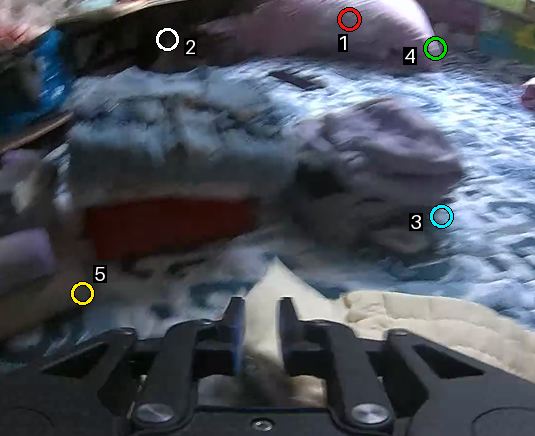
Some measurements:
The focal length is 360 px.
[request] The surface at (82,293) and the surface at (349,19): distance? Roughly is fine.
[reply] ~107 cm
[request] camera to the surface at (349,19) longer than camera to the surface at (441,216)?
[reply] Yes
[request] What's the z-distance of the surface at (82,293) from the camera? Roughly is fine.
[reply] ~29 cm
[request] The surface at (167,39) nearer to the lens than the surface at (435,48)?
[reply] No
